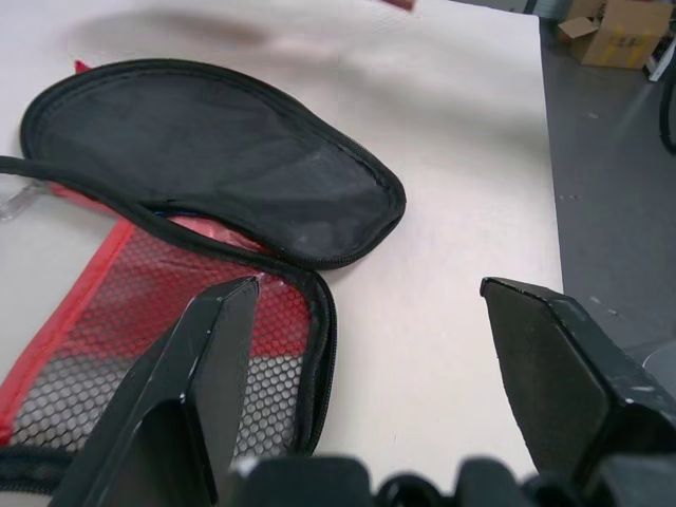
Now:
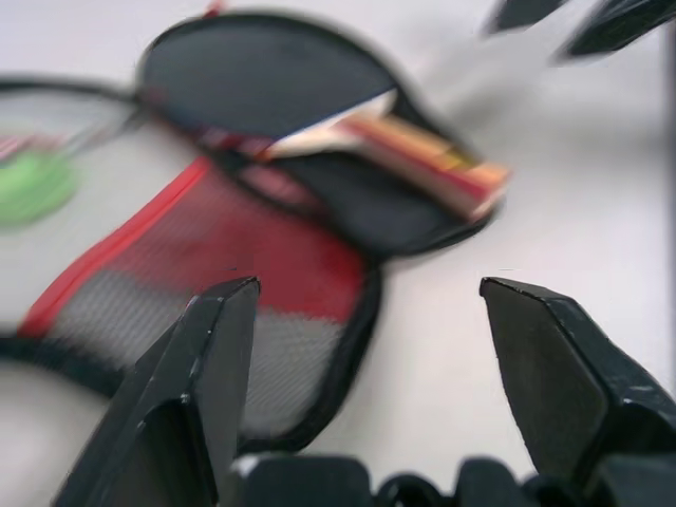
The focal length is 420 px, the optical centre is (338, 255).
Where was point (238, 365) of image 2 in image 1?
on the gripper
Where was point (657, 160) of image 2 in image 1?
[539, 174]
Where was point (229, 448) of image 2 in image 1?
on the gripper
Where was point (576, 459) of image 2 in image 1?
on the gripper
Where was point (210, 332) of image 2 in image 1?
on the gripper
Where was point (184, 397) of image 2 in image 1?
on the gripper
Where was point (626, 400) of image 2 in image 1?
on the gripper
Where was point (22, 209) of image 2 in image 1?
out of view
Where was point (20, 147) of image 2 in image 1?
out of view
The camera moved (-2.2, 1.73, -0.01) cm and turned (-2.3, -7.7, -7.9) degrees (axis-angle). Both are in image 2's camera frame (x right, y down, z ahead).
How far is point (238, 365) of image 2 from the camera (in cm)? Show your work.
Match in image 1: it moves with the camera, so can't triangulate
Depth ≈ 8.2 cm
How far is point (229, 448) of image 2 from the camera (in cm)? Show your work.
Match in image 1: it moves with the camera, so can't triangulate
Depth ≈ 7.3 cm
